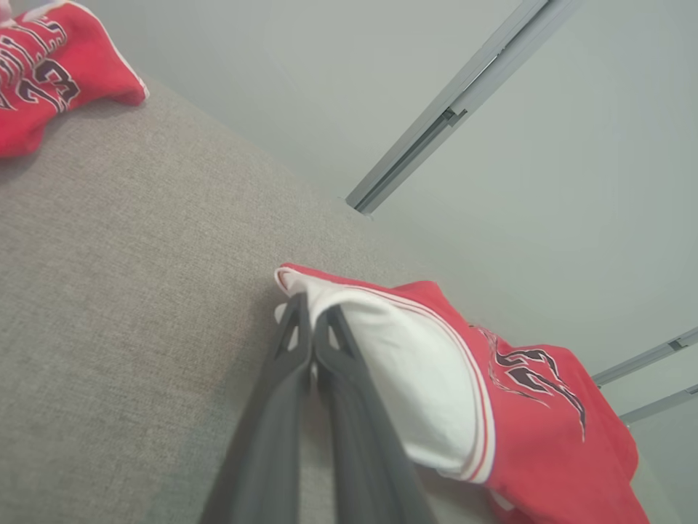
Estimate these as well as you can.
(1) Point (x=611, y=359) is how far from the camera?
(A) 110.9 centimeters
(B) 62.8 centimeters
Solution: A
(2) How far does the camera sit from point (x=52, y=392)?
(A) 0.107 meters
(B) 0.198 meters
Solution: A
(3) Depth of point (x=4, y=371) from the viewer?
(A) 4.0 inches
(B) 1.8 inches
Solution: A
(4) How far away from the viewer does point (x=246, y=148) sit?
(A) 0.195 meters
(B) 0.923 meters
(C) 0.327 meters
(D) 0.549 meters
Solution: C
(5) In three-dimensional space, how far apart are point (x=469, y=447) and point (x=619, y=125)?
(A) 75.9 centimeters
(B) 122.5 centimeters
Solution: A
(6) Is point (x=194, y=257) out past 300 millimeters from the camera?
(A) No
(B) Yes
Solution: A
